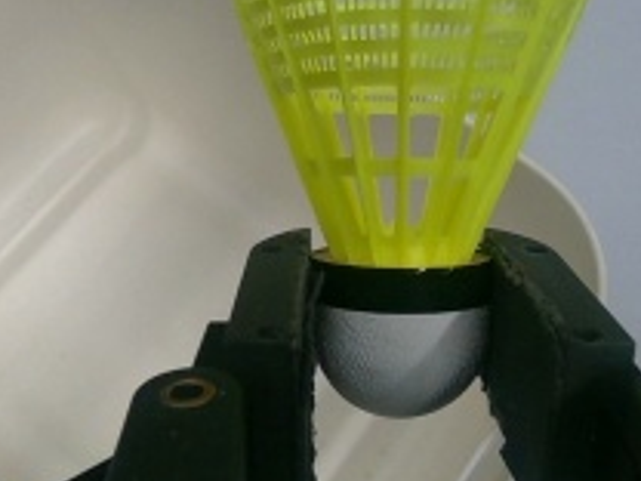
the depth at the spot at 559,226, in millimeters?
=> 172 mm
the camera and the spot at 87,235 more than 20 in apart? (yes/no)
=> No
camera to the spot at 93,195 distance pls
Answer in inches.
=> 13.2 in
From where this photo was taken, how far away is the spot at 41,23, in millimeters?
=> 286 mm
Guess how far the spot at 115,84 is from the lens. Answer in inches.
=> 12.7 in
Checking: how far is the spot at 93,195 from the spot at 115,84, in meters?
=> 0.055 m
